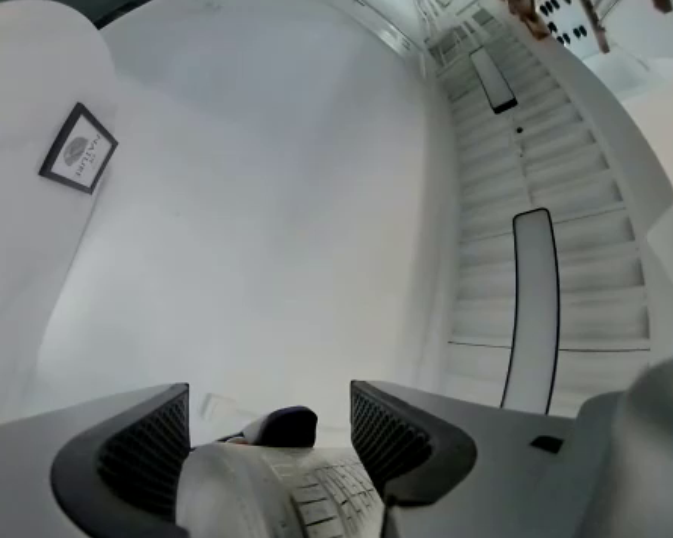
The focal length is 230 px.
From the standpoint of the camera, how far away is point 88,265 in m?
0.386

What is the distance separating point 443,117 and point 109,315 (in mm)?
2174

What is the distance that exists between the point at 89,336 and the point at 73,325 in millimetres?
64

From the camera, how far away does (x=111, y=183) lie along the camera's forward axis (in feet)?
1.382

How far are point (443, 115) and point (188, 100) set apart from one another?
1.672 m

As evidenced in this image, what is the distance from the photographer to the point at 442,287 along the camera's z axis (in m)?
1.293

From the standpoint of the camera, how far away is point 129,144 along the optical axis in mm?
450

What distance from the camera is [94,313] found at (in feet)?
1.336

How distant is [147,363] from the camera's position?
1.634ft

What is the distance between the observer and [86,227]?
1.216 feet

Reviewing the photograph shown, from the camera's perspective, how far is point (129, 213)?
0.487m

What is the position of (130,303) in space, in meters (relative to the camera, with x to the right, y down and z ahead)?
(-0.577, 0.099, 0.480)

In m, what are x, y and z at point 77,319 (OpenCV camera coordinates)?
(-0.673, 0.139, 0.357)

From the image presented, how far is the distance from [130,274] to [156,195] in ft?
0.827

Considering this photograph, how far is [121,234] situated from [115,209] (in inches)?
3.11

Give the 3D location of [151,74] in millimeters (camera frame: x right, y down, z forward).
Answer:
(-555, -653, 449)

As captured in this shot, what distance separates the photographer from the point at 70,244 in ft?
1.078
